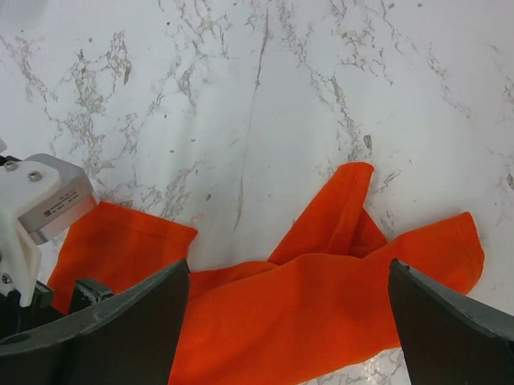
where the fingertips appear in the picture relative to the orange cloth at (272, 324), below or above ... above
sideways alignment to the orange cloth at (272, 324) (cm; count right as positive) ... -1.3
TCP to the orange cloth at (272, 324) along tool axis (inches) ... 1.4
